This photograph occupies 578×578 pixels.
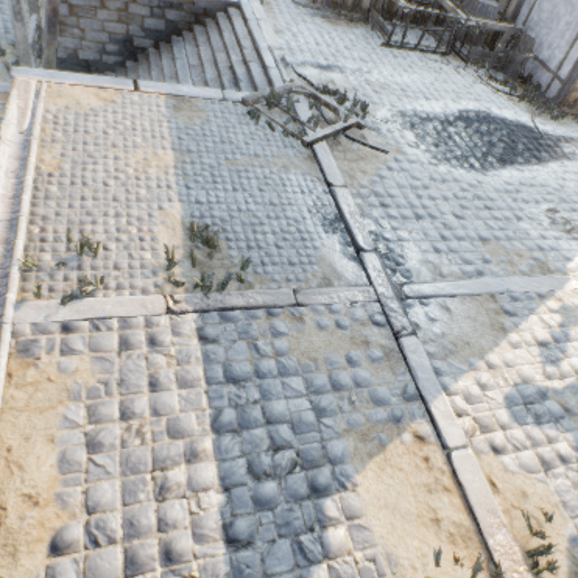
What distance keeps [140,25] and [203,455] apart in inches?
437

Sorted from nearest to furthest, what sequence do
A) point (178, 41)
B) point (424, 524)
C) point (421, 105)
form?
point (424, 524) → point (421, 105) → point (178, 41)

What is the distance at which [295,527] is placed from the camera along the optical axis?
4218mm

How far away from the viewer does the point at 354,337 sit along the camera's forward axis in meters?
5.71

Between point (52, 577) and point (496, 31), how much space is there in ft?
51.8

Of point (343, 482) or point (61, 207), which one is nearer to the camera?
point (343, 482)

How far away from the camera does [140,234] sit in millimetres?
6240

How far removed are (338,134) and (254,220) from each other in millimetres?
2796

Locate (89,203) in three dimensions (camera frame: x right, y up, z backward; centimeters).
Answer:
(-237, 105, -644)

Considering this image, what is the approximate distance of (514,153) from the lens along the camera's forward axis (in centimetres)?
975

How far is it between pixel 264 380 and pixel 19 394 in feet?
6.90

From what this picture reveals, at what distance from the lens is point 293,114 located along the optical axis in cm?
857

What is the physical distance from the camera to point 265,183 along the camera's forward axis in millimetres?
7417

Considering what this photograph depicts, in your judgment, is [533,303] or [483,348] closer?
[483,348]

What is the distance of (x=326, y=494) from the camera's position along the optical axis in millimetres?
4442

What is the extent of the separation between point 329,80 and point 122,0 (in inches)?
206

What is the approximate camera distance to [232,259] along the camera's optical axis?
6.24m

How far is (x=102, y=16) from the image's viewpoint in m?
11.9

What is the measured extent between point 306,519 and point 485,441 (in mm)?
2101

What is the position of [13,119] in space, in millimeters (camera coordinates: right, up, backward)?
(-3610, 2278, -7174)

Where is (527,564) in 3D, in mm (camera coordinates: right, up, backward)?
(2158, -2482, -4278)

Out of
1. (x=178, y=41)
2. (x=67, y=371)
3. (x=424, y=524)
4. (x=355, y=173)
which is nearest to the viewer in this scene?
(x=424, y=524)

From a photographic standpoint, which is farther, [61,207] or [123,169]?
[123,169]
